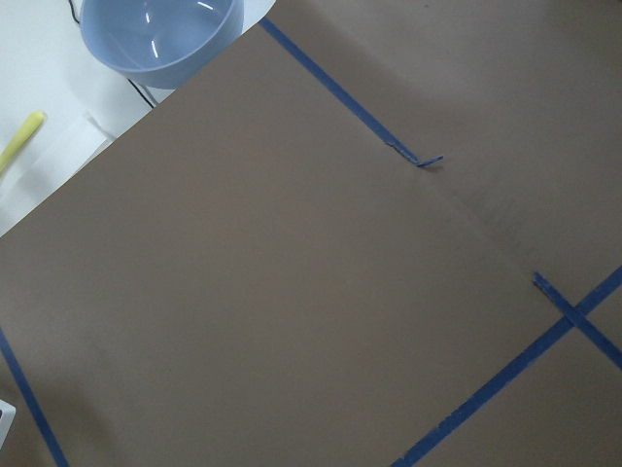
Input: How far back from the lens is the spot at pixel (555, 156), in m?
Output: approximately 0.369 m
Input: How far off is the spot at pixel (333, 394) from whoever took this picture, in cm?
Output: approximately 35.6 cm
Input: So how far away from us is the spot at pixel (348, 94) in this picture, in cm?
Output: approximately 42.2 cm
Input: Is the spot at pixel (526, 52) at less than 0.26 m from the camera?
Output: no
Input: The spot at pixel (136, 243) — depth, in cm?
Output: approximately 42.7 cm
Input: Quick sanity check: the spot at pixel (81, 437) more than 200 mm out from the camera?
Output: yes
